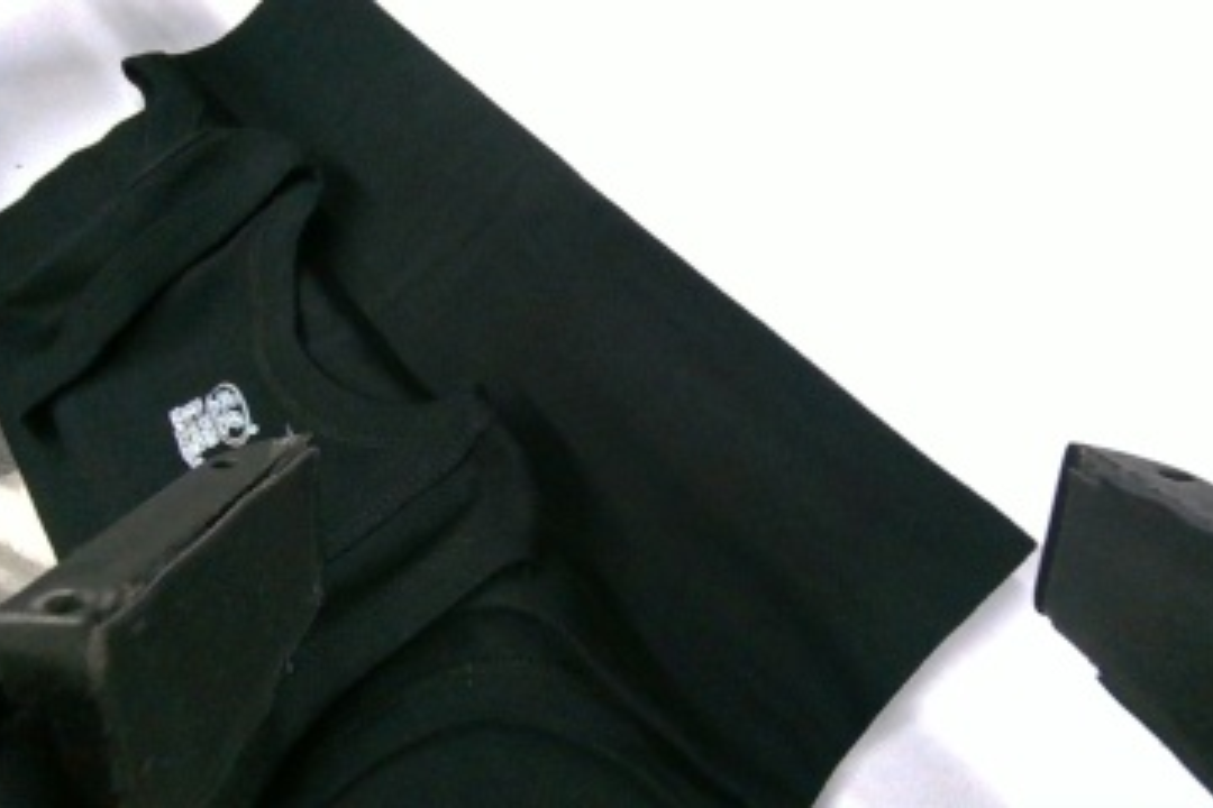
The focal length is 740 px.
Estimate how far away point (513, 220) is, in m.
0.249
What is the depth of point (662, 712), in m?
0.176
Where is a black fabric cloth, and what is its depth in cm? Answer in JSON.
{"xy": [315, 244], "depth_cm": 26.4}
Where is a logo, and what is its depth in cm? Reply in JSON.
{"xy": [210, 422], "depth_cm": 22.4}
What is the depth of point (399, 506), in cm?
18.8
